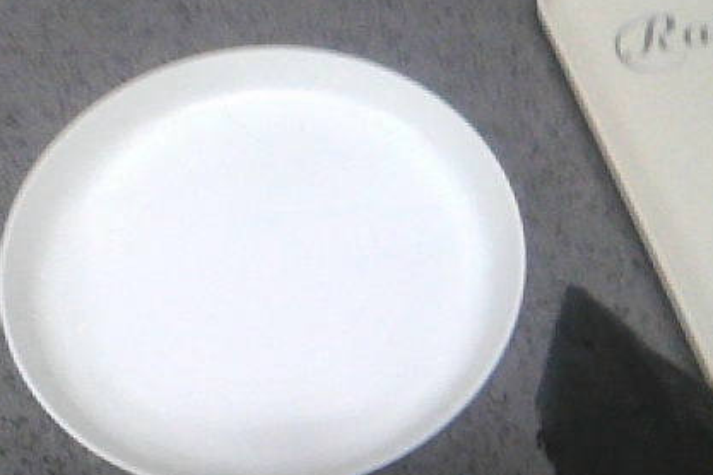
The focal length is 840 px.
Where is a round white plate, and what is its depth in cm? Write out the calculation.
Location: (262, 272)
Edges: (1, 290), (524, 252)
Size in the image = √((524 − 1)² + (290 − 252)²) = 524 px
Real size ≈ 18.5 cm
Distance from the camera = focal length × real size ÷ size in the image = 840 × 18.5 ÷ 524 = 29.7 cm
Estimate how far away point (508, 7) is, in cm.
39.1
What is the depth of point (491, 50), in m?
0.377
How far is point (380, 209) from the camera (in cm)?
33.1
